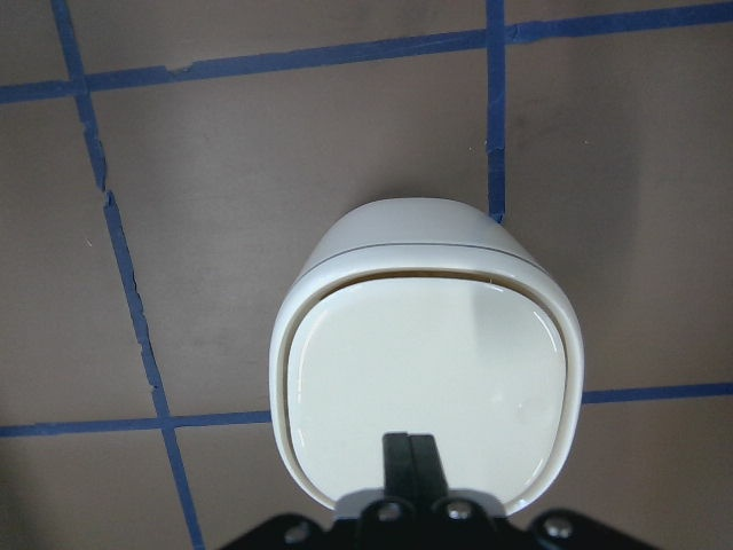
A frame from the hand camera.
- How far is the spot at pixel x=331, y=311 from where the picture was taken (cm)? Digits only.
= 20.4
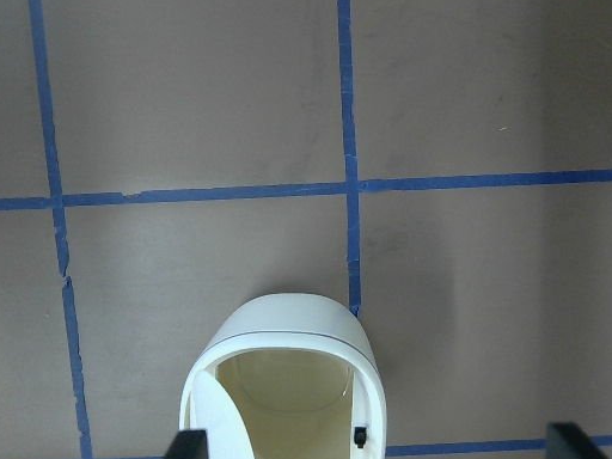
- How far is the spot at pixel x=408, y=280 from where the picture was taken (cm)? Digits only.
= 46.5
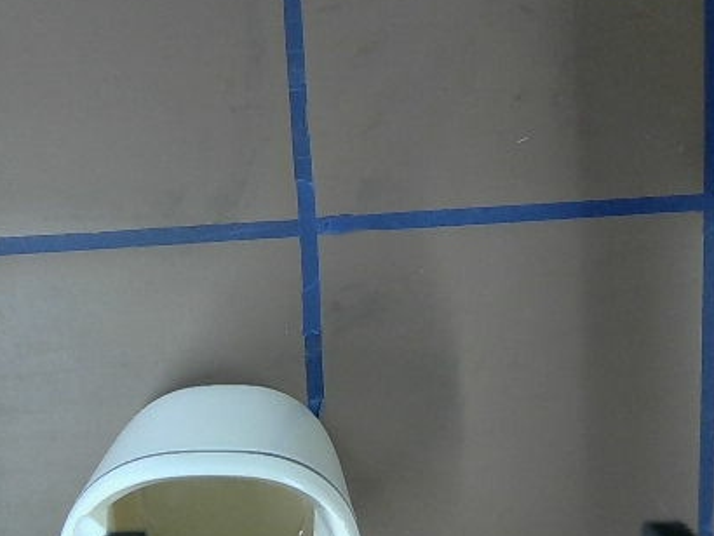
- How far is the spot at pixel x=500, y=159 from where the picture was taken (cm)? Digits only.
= 45.6
